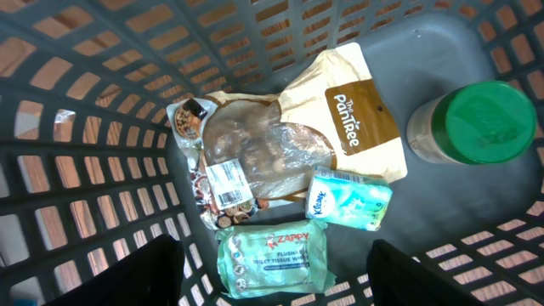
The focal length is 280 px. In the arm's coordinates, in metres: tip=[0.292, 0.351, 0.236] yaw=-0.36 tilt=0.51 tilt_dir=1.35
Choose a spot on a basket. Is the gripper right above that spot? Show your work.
Basket: pixel (106, 59)
Going straight down, the gripper lands at: (286, 194)
Offset right in the image ≈ -0.116 m
Offset up in the image ≈ 0.099 m
Image right, in the arm's axes = (cos(yaw), sin(yaw)) = (cos(-0.36), sin(-0.36)) = (0.936, -0.352)
Image up, in the arm's axes = (-sin(yaw), cos(yaw)) = (0.352, 0.936)
Move = offset right * image right + offset up * image up = -0.116 * (0.936, -0.352) + 0.099 * (0.352, 0.936) = (-0.074, 0.133) m
Target = tip + move = (0.292, 0.351) + (-0.074, 0.133) = (0.218, 0.484) m
Distance to move = sqrt((-0.074)^2 + 0.133^2) = 0.152 m
Lined up (within 0.02 m)? 0.152 >= 0.02, so no
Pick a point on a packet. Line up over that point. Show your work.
Packet: pixel (270, 256)
Going straight down, the gripper lands at: (286, 194)
Offset right in the image ≈ -0.015 m
Offset up in the image ≈ -0.062 m
Image right, in the arm's axes = (cos(yaw), sin(yaw)) = (cos(-0.36), sin(-0.36)) = (0.936, -0.352)
Image up, in the arm's axes = (-sin(yaw), cos(yaw)) = (0.352, 0.936)
Move = offset right * image right + offset up * image up = -0.015 * (0.936, -0.352) + (-0.062) * (0.352, 0.936) = (-0.036, -0.053) m
Target = tip + move = (0.292, 0.351) + (-0.036, -0.053) = (0.256, 0.298) m
Distance to move = sqrt((-0.036)^2 + (-0.053)^2) = 0.064 m
Lined up already (within 0.02 m)? 0.064 >= 0.02, so no
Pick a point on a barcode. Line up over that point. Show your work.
Barcode: pixel (229, 198)
Going straight down, the gripper lands at: (286, 194)
Offset right in the image ≈ -0.059 m
Offset up in the image ≈ -0.004 m
Image right, in the arm's axes = (cos(yaw), sin(yaw)) = (cos(-0.36), sin(-0.36)) = (0.936, -0.352)
Image up, in the arm's axes = (-sin(yaw), cos(yaw)) = (0.352, 0.936)
Move = offset right * image right + offset up * image up = -0.059 * (0.936, -0.352) + (-0.004) * (0.352, 0.936) = (-0.057, 0.017) m
Target = tip + move = (0.292, 0.351) + (-0.057, 0.017) = (0.235, 0.368) m
Distance to move = sqrt((-0.057)^2 + 0.017^2) = 0.059 m
Lined up already (within 0.02 m)? 0.059 >= 0.02, so no
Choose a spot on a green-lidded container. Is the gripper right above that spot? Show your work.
Green-lidded container: pixel (473, 127)
Going straight down, the gripper lands at: (286, 194)
Offset right in the image ≈ 0.146 m
Offset up in the image ≈ 0.061 m
Image right, in the arm's axes = (cos(yaw), sin(yaw)) = (cos(-0.36), sin(-0.36)) = (0.936, -0.352)
Image up, in the arm's axes = (-sin(yaw), cos(yaw)) = (0.352, 0.936)
Move = offset right * image right + offset up * image up = 0.146 * (0.936, -0.352) + 0.061 * (0.352, 0.936) = (0.158, 0.006) m
Target = tip + move = (0.292, 0.351) + (0.158, 0.006) = (0.450, 0.357) m
Distance to move = sqrt(0.158^2 + 0.006^2) = 0.158 m
Lined up (within 0.02 m)? 0.158 >= 0.02, so no
